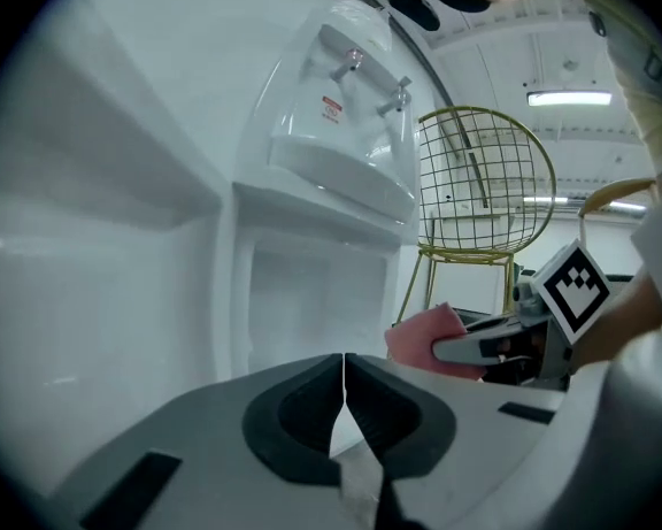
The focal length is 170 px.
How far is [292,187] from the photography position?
0.147m

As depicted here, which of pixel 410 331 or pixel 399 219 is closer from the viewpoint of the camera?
pixel 410 331

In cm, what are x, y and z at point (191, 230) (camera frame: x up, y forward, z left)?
(2.6, 10.8, 10.2)

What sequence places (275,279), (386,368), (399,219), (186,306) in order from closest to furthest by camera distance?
(386,368) → (186,306) → (399,219) → (275,279)

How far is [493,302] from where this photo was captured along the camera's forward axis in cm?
80.0

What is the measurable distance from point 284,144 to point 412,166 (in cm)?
27.3

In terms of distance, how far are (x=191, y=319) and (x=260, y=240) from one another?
102 mm

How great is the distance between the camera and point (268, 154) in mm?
135

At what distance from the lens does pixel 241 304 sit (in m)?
0.166

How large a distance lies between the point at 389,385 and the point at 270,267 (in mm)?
324

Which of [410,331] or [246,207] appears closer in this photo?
[246,207]

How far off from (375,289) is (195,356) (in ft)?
0.940

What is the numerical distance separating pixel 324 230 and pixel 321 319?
265 mm

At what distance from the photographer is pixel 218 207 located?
0.377 feet

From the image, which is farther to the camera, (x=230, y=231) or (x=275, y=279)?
(x=275, y=279)

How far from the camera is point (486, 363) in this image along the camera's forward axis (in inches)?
4.69

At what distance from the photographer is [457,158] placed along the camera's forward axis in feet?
6.967

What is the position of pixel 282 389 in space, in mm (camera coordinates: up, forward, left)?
(-53, 63, 21)

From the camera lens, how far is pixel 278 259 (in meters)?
0.356

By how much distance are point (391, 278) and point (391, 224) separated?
0.388 feet

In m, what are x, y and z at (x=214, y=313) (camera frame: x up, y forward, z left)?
(-0.037, 0.119, 0.091)

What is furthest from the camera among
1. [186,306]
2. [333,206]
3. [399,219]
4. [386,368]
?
[399,219]

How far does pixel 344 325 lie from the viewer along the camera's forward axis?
15.07 inches
